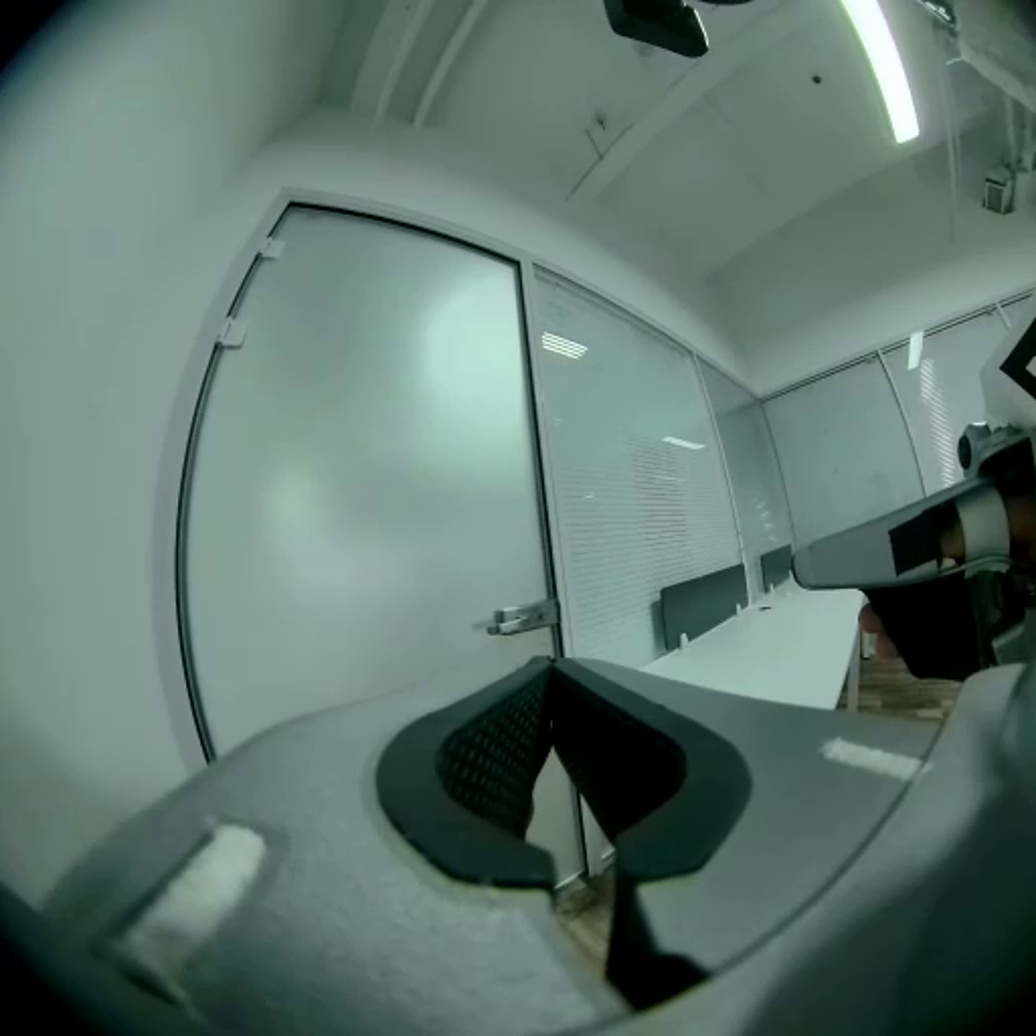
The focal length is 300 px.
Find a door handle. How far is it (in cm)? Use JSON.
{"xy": [521, 618], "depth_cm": 74.7}
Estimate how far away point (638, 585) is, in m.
1.03
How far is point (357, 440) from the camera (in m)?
0.62
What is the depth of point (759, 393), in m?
2.41
